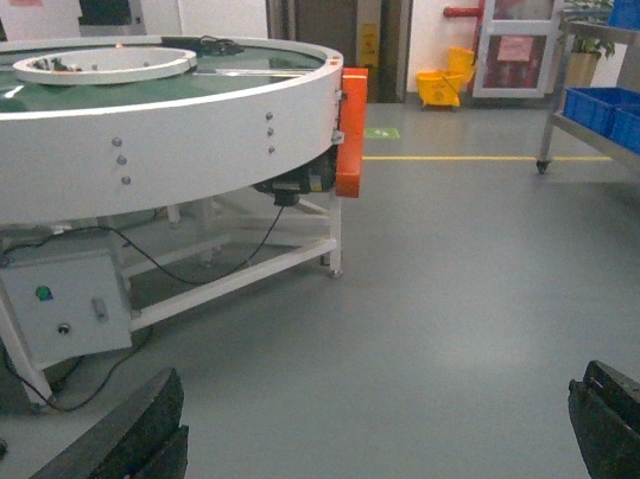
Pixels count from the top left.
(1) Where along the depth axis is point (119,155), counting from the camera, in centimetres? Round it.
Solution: 111 centimetres
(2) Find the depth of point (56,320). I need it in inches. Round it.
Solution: 51 inches
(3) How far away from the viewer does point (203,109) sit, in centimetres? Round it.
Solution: 116 centimetres
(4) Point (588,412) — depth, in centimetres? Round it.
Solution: 10 centimetres
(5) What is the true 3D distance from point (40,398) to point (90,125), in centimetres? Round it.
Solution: 84 centimetres
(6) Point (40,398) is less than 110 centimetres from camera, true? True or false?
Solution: false
